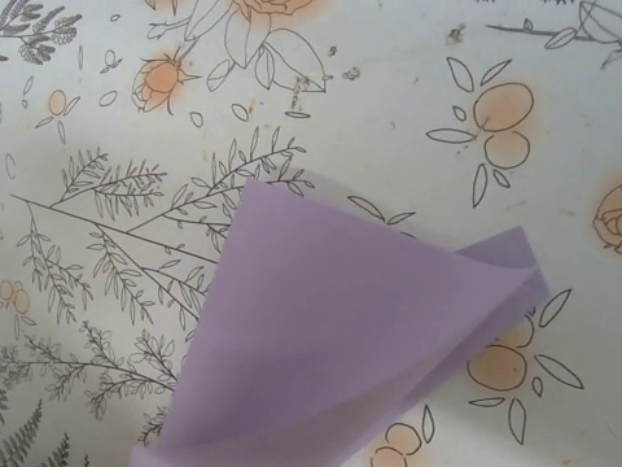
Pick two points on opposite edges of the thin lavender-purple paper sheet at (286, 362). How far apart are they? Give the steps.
Physical size: about 6.4 cm
Edge pixels: (215, 277), (359, 448)
Apparent size = sqrt((359 - 215)^2 + (448 - 277)^2) = 224 px
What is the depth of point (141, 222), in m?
0.172
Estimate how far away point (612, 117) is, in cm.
10.9
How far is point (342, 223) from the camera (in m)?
0.135
